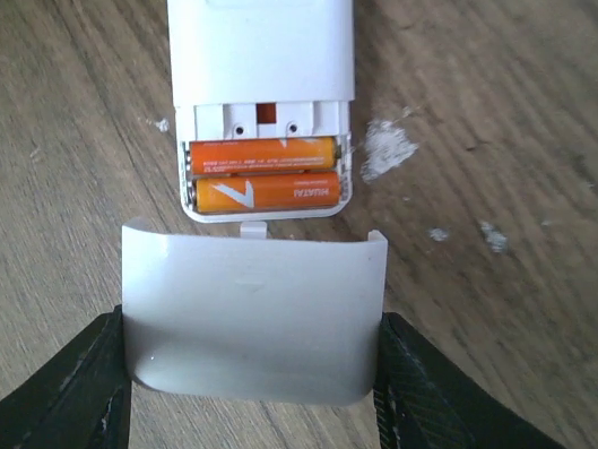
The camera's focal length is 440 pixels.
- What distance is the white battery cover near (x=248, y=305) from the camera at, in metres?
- I'd estimate 0.086 metres.
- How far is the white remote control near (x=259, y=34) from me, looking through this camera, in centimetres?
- Somewhere near 12.4 centimetres.
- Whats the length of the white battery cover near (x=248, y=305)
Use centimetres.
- Looks like 5.2 centimetres.
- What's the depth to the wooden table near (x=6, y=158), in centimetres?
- The camera is 17.1 centimetres from the wooden table near (x=6, y=158).
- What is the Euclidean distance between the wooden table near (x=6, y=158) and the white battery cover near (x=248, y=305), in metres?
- I'd say 0.134 metres.
